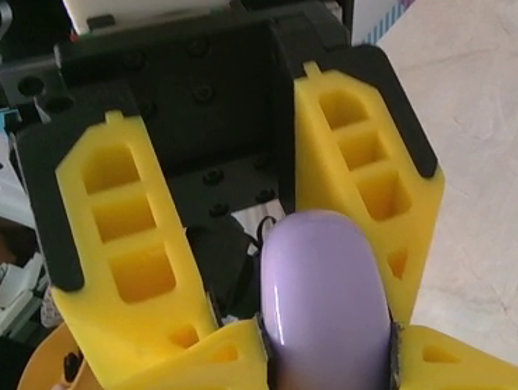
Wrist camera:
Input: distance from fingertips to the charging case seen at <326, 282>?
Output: 1.9 centimeters
